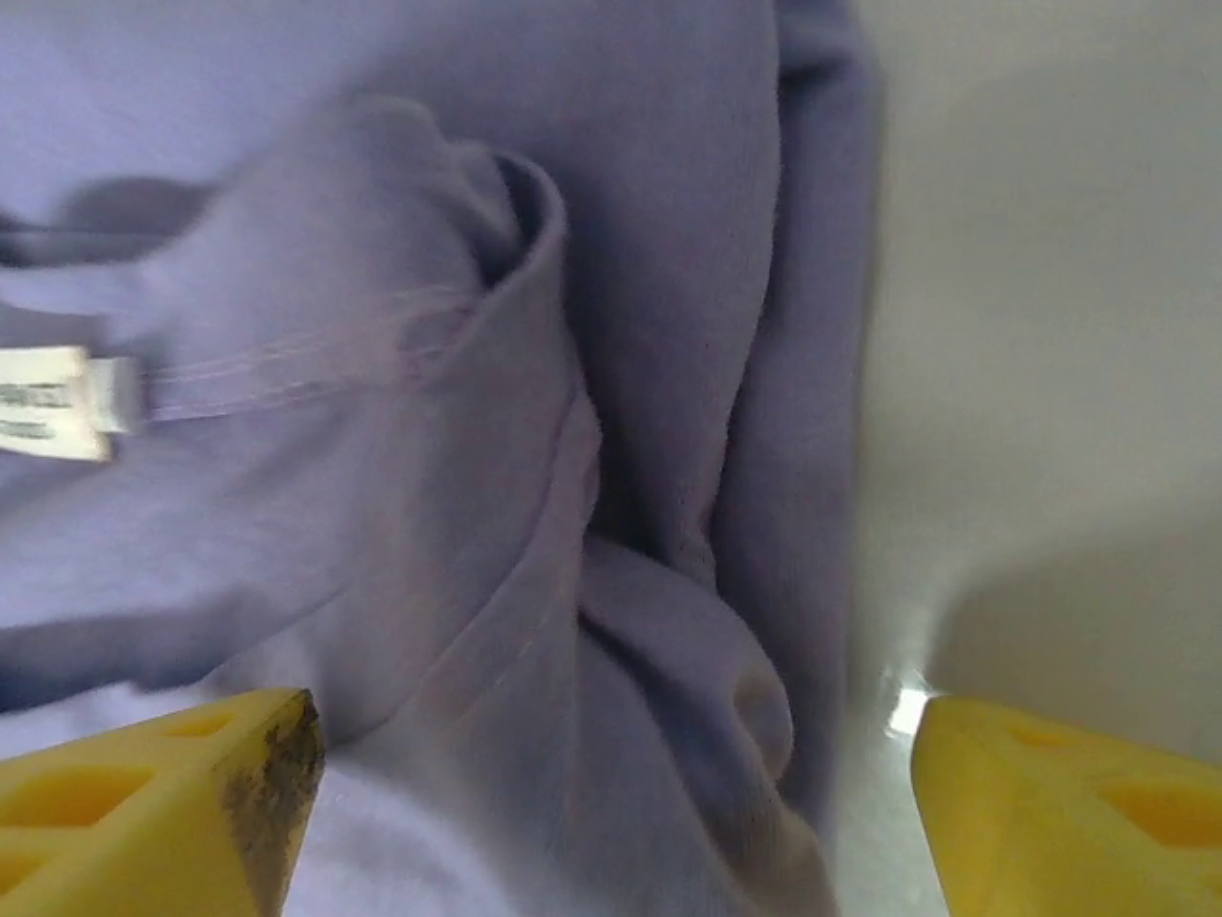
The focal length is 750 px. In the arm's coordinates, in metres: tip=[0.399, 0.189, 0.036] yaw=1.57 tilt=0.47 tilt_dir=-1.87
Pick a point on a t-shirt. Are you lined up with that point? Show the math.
T-shirt: at (631, 631)
Where the gripper would land: (618, 727)
Error right in the image ≈ 0.000 m
Error up in the image ≈ 0.013 m
Image right, in the arm's axes = (cos(yaw), sin(yaw)) = (cos(1.57), sin(1.57)) = (0.001, 1.000)
Image up, in the arm's axes = (-sin(yaw), cos(yaw)) = (-1.000, 0.001)
Move = error right × image right + error up × image up = 0.000 × (0.001, 1.000) + 0.013 × (-1.000, 0.001) = (-0.013, 0.000) m
New position = tip + move = (0.399, 0.189) + (-0.013, 0.000) = (0.386, 0.189) m
Length of the move = √((-0.013)² + 0.000²) = 0.013 m
Lined up (within 0.02 m)? 0.013 < 0.02, so yes
